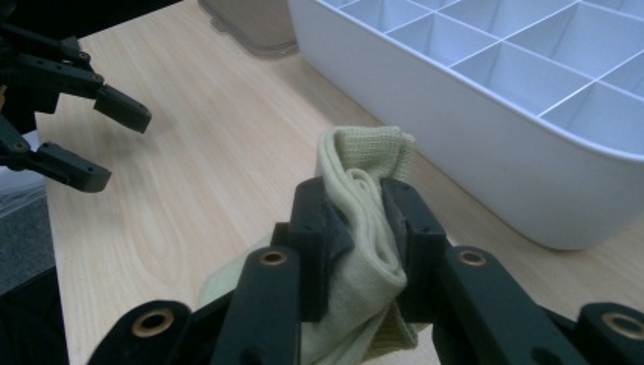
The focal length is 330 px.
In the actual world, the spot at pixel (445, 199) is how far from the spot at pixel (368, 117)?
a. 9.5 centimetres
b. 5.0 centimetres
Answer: a
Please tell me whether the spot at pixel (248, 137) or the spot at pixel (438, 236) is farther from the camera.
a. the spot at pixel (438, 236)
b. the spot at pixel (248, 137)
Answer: b
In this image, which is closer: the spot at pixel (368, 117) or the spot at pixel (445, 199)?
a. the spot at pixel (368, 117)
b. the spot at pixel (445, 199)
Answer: b
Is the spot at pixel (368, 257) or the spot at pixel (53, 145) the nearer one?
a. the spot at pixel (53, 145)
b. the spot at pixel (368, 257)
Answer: b
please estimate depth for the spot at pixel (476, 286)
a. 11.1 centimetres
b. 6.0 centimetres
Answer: b
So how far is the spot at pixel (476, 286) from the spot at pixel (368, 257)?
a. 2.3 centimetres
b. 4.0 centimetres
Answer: a
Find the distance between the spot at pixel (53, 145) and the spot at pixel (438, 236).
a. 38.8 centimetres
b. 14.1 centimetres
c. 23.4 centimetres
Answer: c
